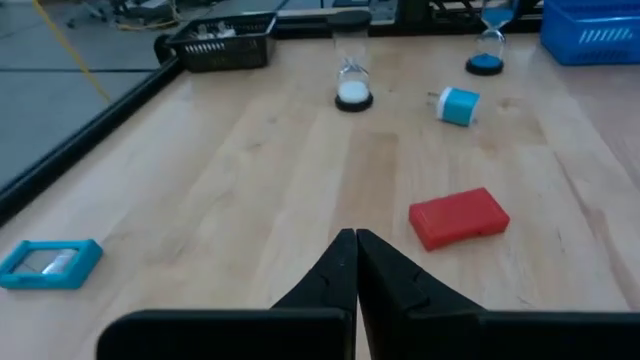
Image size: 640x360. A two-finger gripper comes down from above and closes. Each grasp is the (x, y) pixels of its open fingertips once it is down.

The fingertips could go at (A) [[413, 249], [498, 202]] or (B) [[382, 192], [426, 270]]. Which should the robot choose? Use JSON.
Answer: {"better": "A", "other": "slips"}

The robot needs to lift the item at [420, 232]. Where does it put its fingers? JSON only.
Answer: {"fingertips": [[440, 195], [476, 252]]}

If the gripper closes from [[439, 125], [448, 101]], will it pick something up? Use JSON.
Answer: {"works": true}

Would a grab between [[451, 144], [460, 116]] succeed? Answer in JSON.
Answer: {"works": false, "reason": "finger_hits_object"}

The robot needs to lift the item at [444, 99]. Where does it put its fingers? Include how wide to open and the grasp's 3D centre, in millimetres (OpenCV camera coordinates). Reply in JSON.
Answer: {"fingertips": [[420, 112], [491, 121]], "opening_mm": 70, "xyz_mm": [137, -69, 336]}

